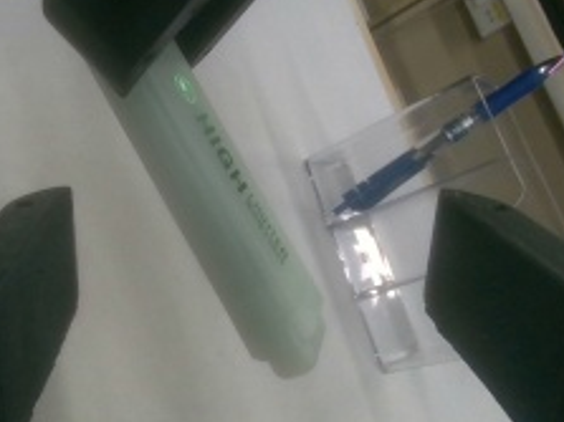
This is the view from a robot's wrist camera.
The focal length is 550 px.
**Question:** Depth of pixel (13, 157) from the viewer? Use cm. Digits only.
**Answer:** 16.8

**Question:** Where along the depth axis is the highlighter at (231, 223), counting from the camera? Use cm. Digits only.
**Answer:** 11.0

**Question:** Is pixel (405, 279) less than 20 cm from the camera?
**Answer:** Nope.

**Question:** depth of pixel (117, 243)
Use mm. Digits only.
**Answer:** 191

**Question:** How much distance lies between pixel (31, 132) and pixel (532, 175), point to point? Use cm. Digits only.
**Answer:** 26.2

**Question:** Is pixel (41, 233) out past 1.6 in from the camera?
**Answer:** Yep.

